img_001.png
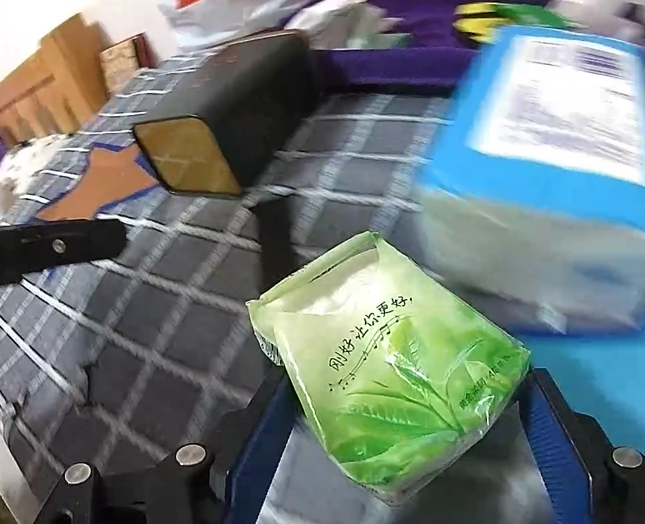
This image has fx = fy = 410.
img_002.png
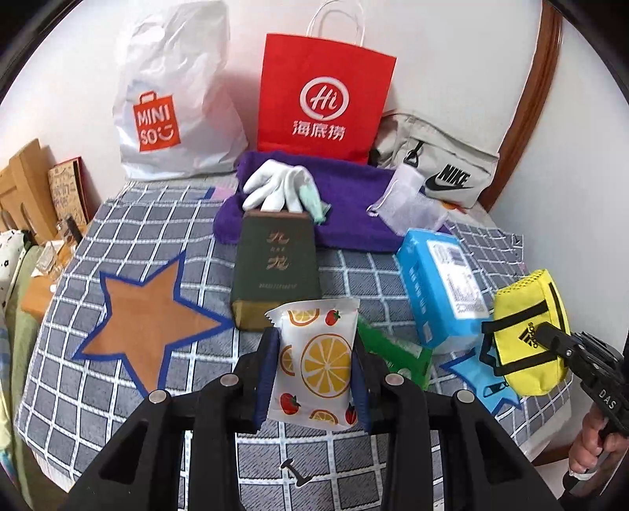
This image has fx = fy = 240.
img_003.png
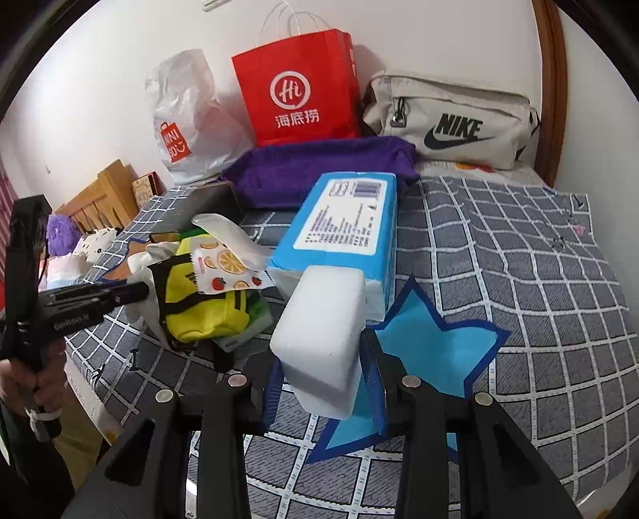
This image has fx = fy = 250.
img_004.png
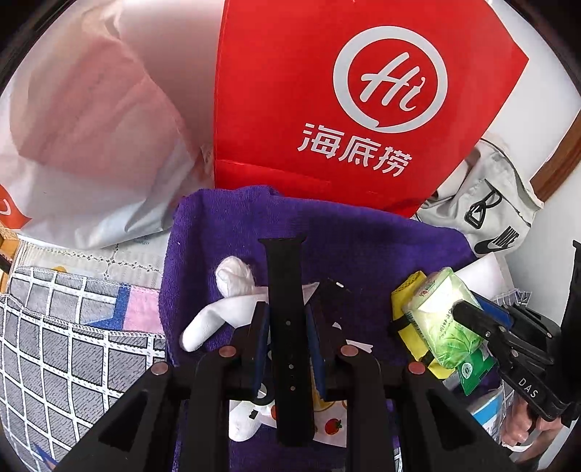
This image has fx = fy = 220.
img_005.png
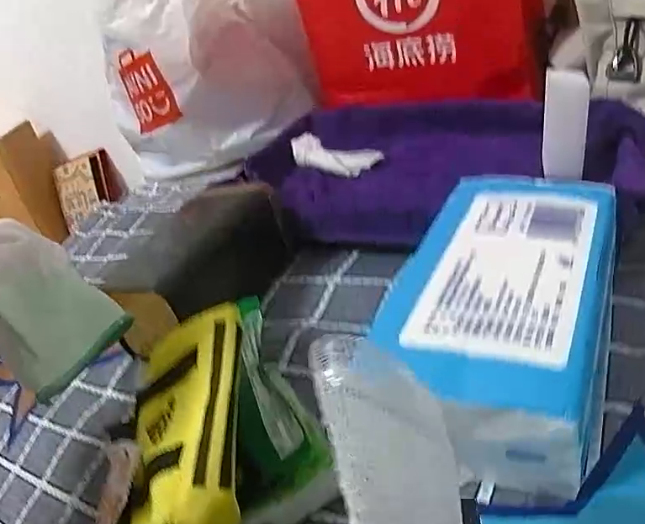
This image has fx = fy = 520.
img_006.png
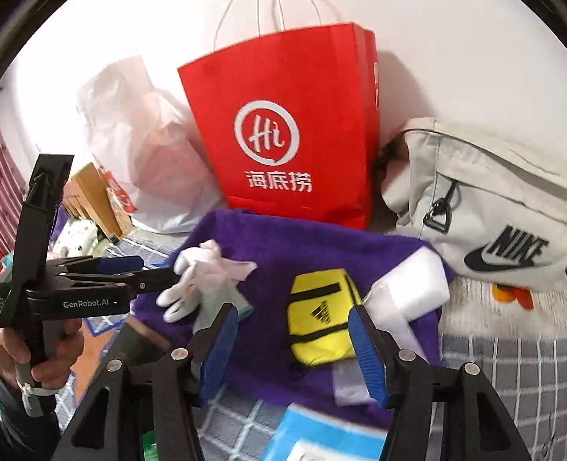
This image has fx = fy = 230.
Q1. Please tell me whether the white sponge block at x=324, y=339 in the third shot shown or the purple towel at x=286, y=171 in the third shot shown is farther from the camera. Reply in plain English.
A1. Of the white sponge block at x=324, y=339 in the third shot shown and the purple towel at x=286, y=171 in the third shot shown, the camera is farther from the purple towel.

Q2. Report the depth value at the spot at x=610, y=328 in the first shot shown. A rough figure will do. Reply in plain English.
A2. Seen from the camera, the spot at x=610, y=328 in the first shot shown lies at a depth of 5 inches.

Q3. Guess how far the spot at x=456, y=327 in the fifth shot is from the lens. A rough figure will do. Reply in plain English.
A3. The spot at x=456, y=327 in the fifth shot appears at a camera distance of 7 inches.

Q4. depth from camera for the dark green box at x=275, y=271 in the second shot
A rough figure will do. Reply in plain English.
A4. The dark green box at x=275, y=271 in the second shot appears at a camera distance of 8 inches.

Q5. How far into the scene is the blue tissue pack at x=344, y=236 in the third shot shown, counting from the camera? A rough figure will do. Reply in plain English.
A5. Relative to the camera, the blue tissue pack at x=344, y=236 in the third shot shown sits at a depth of 7 inches.

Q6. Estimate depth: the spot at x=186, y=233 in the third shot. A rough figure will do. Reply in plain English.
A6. The camera is separated from the spot at x=186, y=233 in the third shot by 10 inches.

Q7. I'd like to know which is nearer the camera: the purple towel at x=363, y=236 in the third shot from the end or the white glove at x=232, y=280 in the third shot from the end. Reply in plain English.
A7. Looking at the purple towel at x=363, y=236 in the third shot from the end and the white glove at x=232, y=280 in the third shot from the end, the camera sits closer to the white glove.

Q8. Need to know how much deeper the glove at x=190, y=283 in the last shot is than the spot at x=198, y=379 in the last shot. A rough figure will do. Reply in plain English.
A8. The additional distance from the camera to the glove at x=190, y=283 in the last shot, beyond the spot at x=198, y=379 in the last shot, is 7 inches.

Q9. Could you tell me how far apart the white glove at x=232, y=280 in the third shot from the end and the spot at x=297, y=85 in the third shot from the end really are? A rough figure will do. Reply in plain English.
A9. The distance separating the white glove at x=232, y=280 in the third shot from the end and the spot at x=297, y=85 in the third shot from the end is roughly 5 inches.

